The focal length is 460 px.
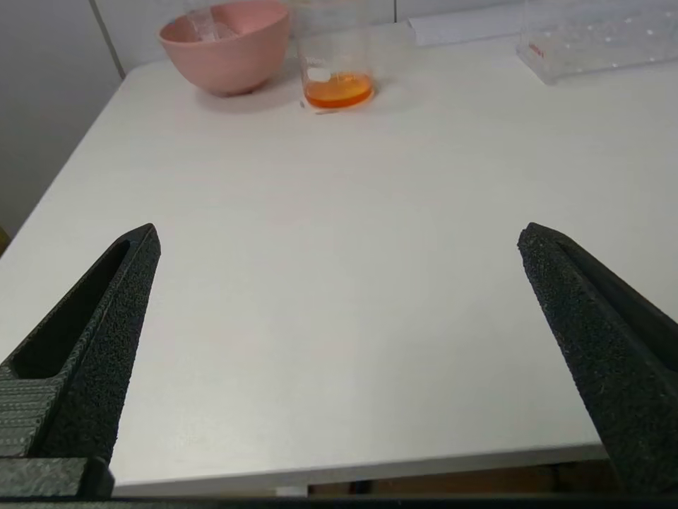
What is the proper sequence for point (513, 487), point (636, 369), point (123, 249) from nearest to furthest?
point (636, 369)
point (123, 249)
point (513, 487)

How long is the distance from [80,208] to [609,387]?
41.6 cm

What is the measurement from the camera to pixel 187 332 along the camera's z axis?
0.279 meters

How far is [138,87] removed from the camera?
21.96 inches

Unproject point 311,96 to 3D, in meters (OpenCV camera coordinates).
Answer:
(-0.028, -0.160, 0.460)

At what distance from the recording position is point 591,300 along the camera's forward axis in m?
0.095

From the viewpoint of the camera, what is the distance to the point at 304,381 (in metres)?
0.247

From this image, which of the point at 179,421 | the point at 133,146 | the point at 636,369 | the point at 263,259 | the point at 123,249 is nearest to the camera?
the point at 636,369

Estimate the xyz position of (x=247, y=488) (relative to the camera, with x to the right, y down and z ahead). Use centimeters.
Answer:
(-4.5, 11.4, 21.9)

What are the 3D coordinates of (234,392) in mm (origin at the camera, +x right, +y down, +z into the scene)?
(-57, 75, 247)

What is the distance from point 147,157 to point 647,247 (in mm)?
415

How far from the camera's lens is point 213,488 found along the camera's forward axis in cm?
21.9

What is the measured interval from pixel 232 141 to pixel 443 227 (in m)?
0.230

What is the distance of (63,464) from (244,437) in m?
0.182

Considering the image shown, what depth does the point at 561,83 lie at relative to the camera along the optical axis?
438 mm

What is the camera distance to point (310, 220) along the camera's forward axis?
34.1cm

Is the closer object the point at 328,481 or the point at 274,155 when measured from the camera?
the point at 328,481

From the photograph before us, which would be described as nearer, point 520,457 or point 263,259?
point 520,457

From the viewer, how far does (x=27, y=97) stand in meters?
0.690

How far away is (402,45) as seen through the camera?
0.538m

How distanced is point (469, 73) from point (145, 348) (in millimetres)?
402

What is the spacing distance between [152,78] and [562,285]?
0.598 metres

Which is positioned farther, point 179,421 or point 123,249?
point 179,421
